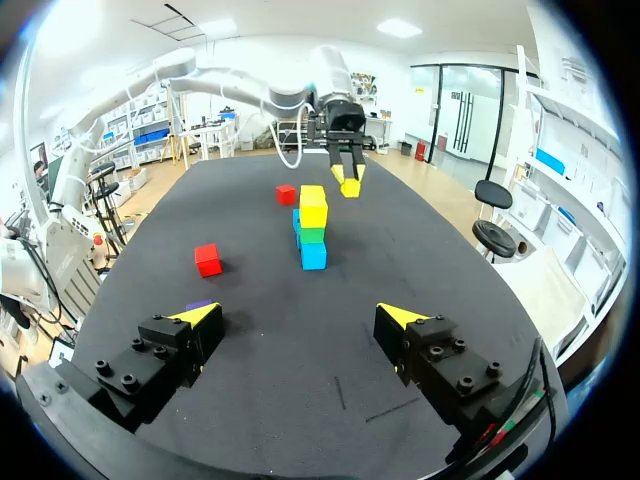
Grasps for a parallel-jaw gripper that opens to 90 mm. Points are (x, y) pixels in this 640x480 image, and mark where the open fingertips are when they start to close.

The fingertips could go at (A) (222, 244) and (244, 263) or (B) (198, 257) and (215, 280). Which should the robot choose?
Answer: B

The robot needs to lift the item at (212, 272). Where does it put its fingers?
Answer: [[192, 269], [228, 261]]

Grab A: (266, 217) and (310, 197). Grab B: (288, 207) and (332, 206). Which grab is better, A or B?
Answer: B

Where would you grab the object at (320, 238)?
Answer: [[291, 218], [331, 218]]

